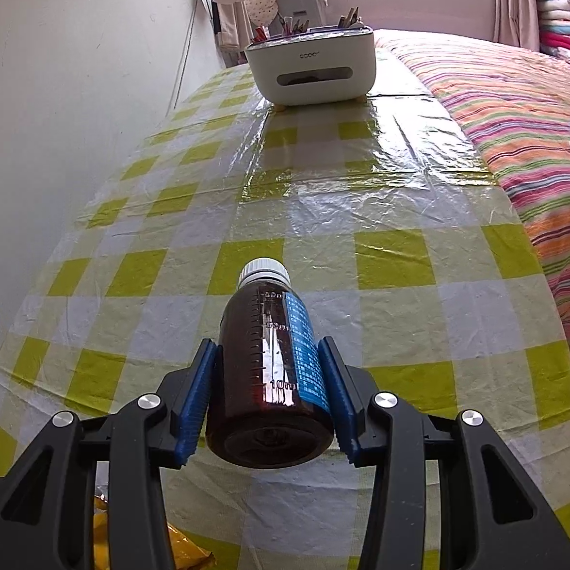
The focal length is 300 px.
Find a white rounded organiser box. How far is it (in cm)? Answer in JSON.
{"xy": [322, 65], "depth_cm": 35.3}
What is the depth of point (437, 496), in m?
0.10
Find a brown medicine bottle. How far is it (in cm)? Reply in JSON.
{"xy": [268, 409], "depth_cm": 8.2}
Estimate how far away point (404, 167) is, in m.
0.28
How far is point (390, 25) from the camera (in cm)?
170.8
